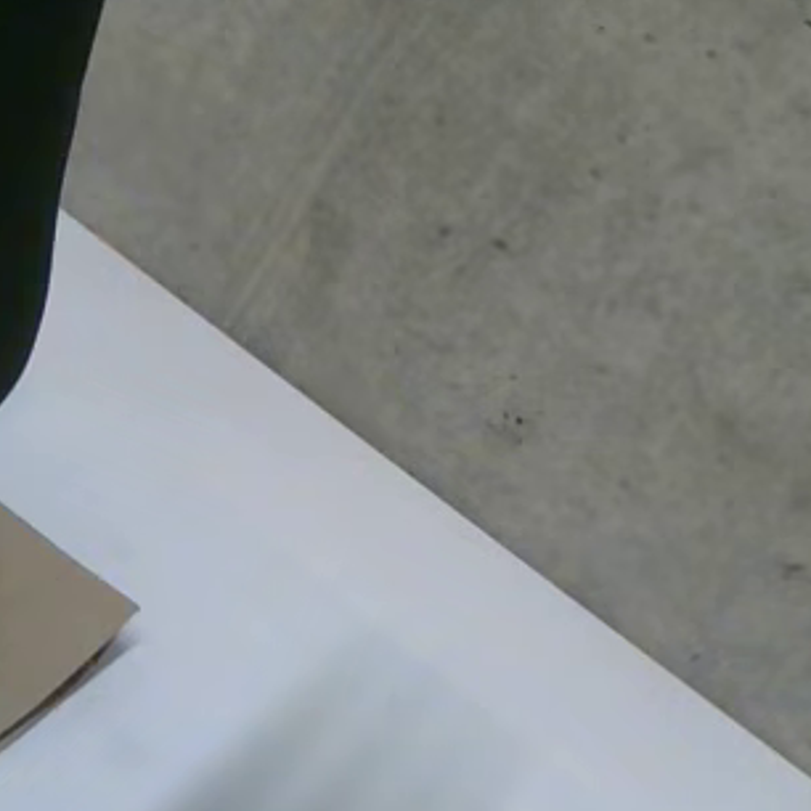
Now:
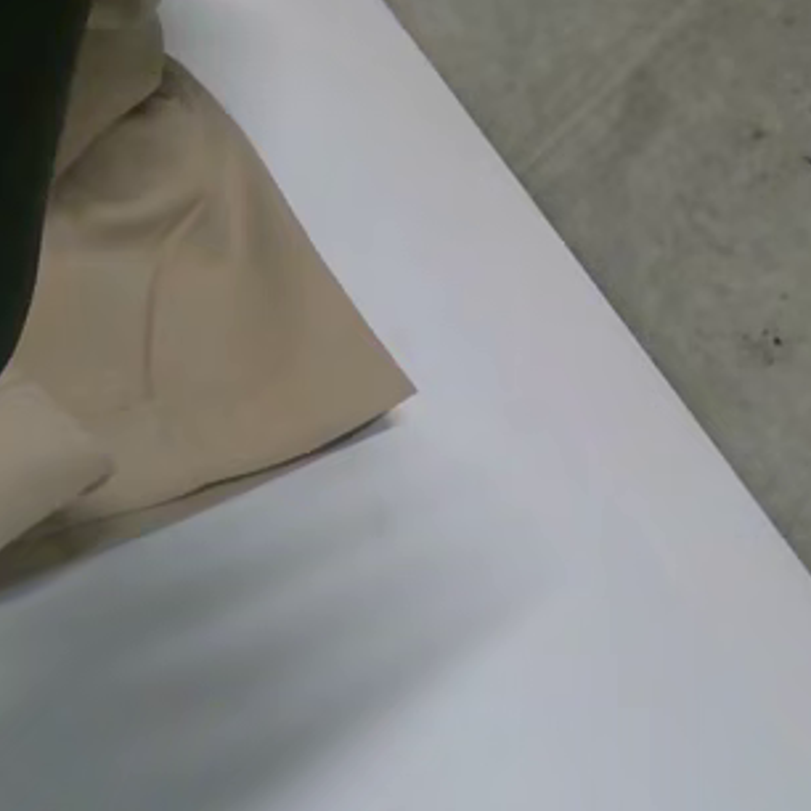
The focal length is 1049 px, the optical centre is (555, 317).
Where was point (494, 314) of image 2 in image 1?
[230, 480]
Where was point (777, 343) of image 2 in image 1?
[520, 422]
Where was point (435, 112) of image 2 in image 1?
[123, 292]
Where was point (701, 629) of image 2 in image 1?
[518, 727]
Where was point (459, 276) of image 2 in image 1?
[184, 454]
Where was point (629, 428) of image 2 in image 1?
[399, 549]
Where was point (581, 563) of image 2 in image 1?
[379, 705]
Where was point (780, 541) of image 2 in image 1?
[579, 609]
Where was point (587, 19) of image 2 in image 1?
[251, 163]
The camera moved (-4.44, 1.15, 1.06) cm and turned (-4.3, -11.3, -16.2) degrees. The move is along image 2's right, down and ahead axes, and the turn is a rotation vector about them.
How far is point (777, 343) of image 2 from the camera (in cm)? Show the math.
Same point in image 1: (520, 422)
Lens distortion: small
With the camera's turn undone = (520, 422) rotated by (4.3, 11.3, 16.2) degrees = (708, 360)
Parallax in x = 708 - 777 = -69 px
Pixels from centre = 708 - 555 = 153 px
Depth = (focal length · move right - pixels from centre · move ahead) / parallax = (1049 · (-4.44) - 153 · 1.06) / (-69) = (-4657.56 - 162.18) / (-69) = -4819.74 / (-69) = 69.9 cm
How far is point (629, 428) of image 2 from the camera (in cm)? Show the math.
Same point in image 1: (399, 549)
Lens distortion: small
With the camera's turn undone = (399, 549) rotated by (4.3, 11.3, 16.2) degrees = (559, 443)
Parallax in x = 559 - 629 = -70 px
Pixels from centre = 559 - 555 = 4 px
Depth = (focal length · move right - pixels from centre · move ahead) / parallax = (1049 · (-4.44) - 4 · 1.06) / (-70) = (-4657.56 - 4.24) / (-70) = -4661.8 / (-70) = 66.6 cm
